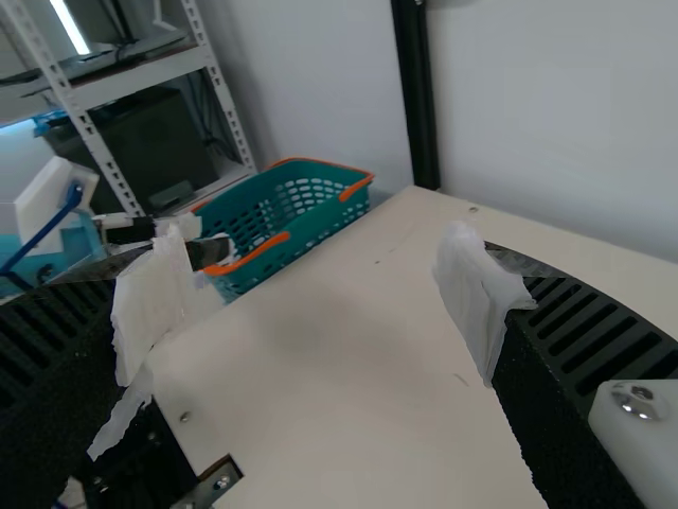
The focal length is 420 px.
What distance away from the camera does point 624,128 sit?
1.785ft

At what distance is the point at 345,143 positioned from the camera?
1.040 m

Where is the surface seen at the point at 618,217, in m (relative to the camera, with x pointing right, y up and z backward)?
(0.412, 0.054, -0.611)

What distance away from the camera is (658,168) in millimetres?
539

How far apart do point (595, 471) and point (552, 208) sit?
0.709 meters

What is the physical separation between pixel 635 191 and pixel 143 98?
3.923 feet

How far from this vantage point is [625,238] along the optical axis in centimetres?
61.6

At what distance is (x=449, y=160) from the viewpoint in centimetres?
80.6

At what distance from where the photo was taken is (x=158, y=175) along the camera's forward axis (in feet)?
3.937

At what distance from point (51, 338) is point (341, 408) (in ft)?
1.470

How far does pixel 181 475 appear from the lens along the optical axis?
46.0 cm

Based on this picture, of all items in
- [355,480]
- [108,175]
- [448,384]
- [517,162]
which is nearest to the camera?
[355,480]

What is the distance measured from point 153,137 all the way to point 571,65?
1.038 meters

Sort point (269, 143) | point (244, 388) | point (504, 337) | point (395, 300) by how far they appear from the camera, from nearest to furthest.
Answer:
point (504, 337)
point (244, 388)
point (395, 300)
point (269, 143)

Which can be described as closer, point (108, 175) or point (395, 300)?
point (395, 300)

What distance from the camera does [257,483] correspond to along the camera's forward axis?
0.440m

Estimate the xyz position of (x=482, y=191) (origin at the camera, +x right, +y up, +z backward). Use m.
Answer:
(0.269, 0.118, -0.783)

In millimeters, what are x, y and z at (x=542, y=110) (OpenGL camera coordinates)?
(302, 213, -615)

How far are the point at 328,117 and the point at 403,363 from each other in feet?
2.325

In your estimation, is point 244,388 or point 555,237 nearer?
point 244,388

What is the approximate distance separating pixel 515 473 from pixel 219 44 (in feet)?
4.451

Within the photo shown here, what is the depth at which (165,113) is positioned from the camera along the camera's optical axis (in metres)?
1.171

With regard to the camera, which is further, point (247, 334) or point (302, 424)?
point (247, 334)
